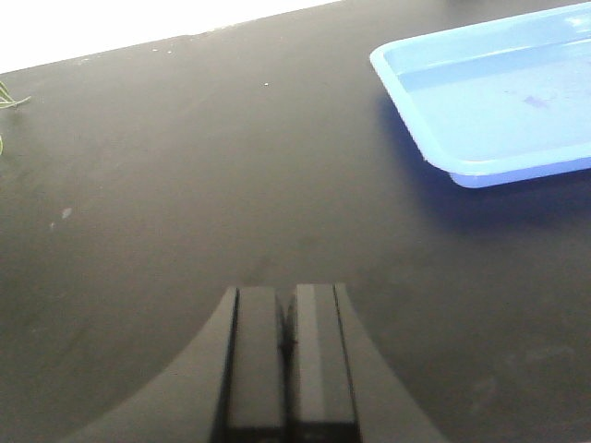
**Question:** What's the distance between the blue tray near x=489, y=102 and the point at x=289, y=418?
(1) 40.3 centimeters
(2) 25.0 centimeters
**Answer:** (1) 40.3 centimeters

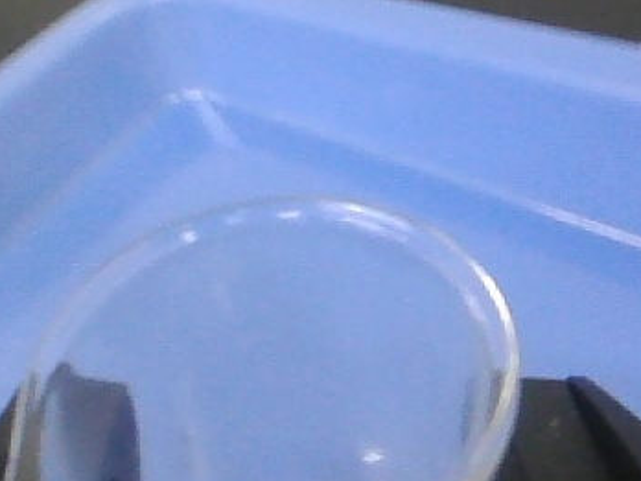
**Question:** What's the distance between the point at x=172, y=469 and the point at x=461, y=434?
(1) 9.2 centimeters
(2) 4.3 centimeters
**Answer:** (2) 4.3 centimeters

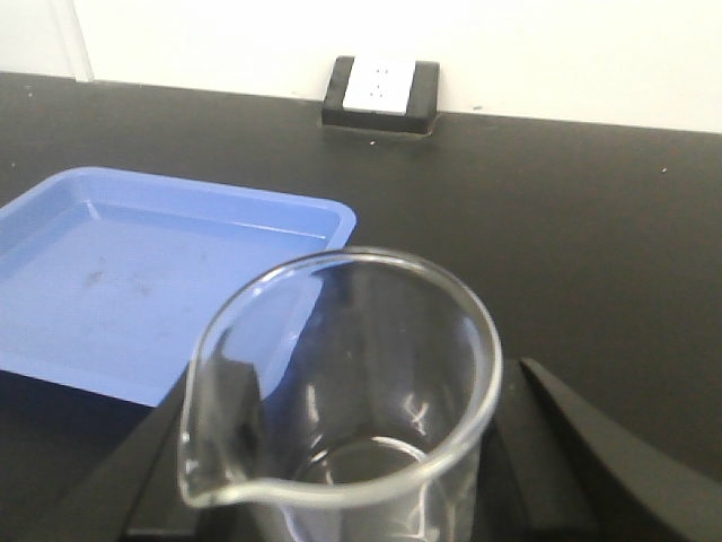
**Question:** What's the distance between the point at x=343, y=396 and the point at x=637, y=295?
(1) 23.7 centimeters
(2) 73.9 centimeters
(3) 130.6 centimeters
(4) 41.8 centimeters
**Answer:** (4) 41.8 centimeters

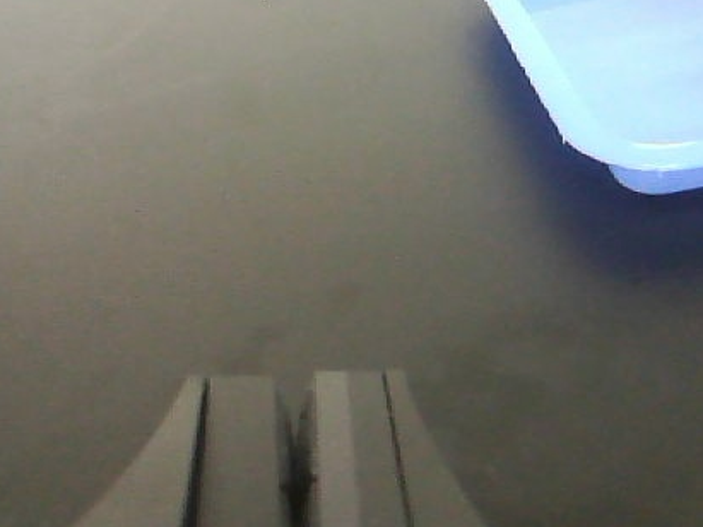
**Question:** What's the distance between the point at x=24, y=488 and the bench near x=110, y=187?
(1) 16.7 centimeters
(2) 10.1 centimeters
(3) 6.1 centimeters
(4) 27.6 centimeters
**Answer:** (1) 16.7 centimeters

